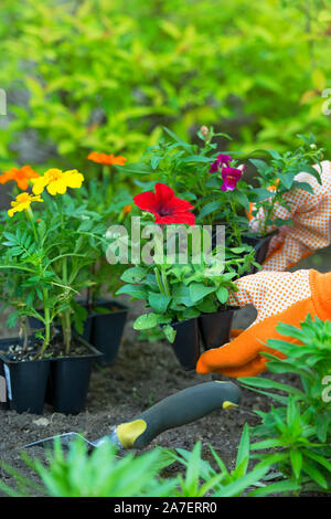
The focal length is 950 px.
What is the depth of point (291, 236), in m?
1.096
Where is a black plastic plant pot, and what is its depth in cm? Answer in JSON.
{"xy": [71, 380], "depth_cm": 109.5}
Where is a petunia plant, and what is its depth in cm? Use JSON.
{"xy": [178, 273], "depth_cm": 95.1}
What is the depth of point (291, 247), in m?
1.096
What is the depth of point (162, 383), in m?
1.214
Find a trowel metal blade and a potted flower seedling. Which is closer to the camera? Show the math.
Trowel metal blade: at (62, 440), depth ≈ 98.0 cm
Potted flower seedling: at (102, 274), depth ≈ 120.3 cm
Comparison: 98.0 < 120.3
Closer to the camera: trowel metal blade
